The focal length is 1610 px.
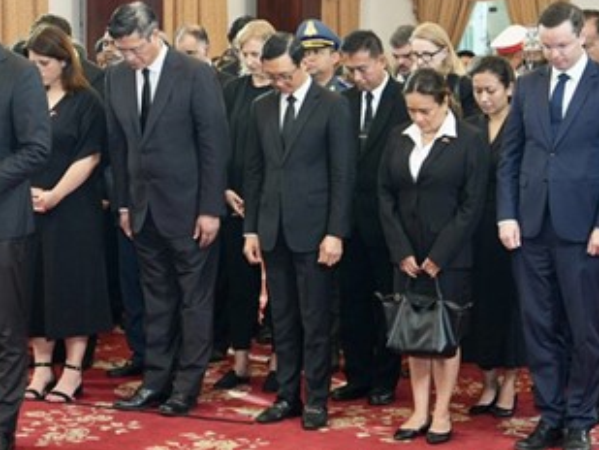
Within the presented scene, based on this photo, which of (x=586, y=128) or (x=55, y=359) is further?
(x=55, y=359)

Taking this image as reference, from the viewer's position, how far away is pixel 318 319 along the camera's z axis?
5954 mm

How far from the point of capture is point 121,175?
20.4ft

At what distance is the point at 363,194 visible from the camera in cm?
629

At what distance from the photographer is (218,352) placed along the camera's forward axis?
24.3ft

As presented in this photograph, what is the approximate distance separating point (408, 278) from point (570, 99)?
869 millimetres

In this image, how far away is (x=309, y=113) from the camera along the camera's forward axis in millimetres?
5887

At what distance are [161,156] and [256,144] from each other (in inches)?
14.2

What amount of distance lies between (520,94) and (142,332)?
2.25 m

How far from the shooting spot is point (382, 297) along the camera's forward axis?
5851 mm

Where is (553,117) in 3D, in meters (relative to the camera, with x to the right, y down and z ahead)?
(0.87, -0.37, 5.53)

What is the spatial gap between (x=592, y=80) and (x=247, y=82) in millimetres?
1995

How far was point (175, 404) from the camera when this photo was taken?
617 centimetres

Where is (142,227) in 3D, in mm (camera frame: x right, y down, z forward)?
(-601, 11, 6156)

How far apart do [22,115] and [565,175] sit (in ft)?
5.98

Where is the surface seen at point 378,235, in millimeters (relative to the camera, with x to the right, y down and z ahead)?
(309, 41, 6298)

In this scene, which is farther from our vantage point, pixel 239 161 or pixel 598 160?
pixel 239 161

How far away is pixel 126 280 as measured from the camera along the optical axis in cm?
715

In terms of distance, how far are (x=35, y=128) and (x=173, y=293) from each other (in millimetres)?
1246

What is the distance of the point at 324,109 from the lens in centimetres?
587
